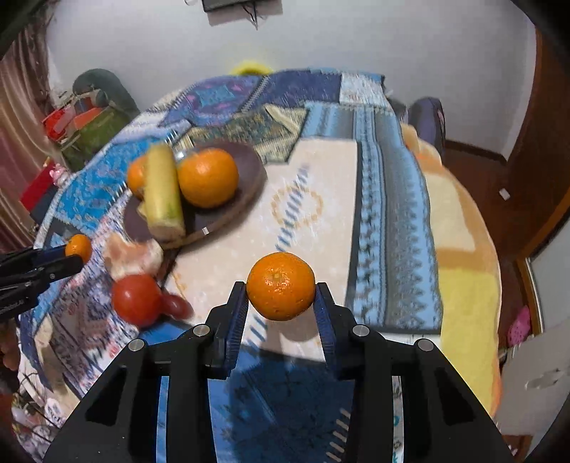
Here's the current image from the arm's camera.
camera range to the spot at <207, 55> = 917 mm.
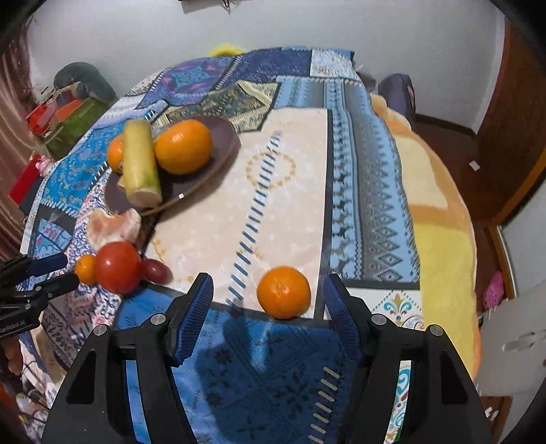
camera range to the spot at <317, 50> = 378 mm.
